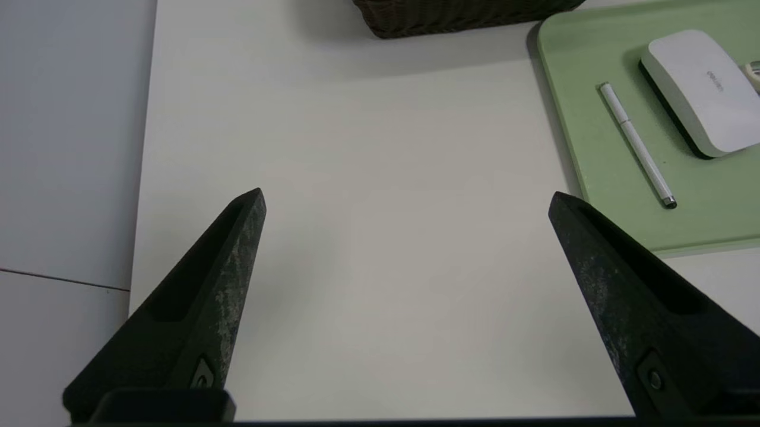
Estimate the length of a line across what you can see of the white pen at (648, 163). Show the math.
Physical span ≈ 13.5 cm
Edge pixels: (603, 84), (673, 208)
Span in the image = √((673 − 603)² + (208 − 84)²) = 142 px
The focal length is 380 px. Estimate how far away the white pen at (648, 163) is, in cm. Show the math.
Distance from the camera = focal length × physical span ÷ span in the image = 380 × 13.5 ÷ 142 = 36.1 cm
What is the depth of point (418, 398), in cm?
30.7
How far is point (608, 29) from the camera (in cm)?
40.4
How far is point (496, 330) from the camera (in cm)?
32.0
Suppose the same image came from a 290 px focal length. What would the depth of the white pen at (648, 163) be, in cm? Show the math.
Distance from the camera = focal length × physical span ÷ span in the image = 290 × 13.5 ÷ 142 = 27.6 cm
